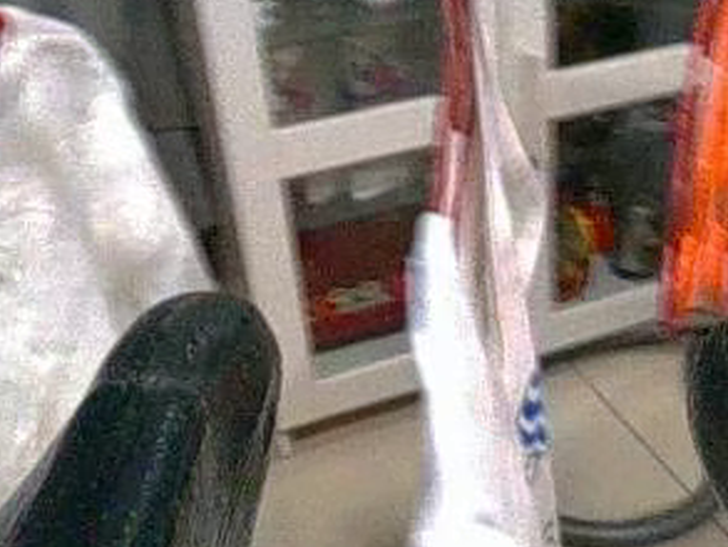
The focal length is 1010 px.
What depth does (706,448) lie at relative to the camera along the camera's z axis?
0.342 ft

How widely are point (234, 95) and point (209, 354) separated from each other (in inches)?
39.21

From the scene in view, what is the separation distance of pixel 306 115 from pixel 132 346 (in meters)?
1.08

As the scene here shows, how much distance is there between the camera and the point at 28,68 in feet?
1.26

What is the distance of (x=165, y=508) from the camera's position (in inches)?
2.65

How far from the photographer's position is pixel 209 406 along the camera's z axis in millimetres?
80

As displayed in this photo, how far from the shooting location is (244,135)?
1084 millimetres

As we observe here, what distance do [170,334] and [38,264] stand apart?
0.33 meters

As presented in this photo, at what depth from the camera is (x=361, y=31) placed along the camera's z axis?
1.12m

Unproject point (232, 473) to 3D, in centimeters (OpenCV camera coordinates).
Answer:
(-1.1, 1.7, 8.6)

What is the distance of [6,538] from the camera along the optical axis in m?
0.07

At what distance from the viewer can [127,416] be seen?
2.91 inches

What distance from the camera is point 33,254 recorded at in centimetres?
39.2

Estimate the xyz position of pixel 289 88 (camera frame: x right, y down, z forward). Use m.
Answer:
(-0.085, -0.210, 1.134)

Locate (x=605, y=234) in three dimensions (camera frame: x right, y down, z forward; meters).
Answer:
(0.322, -0.052, 1.330)
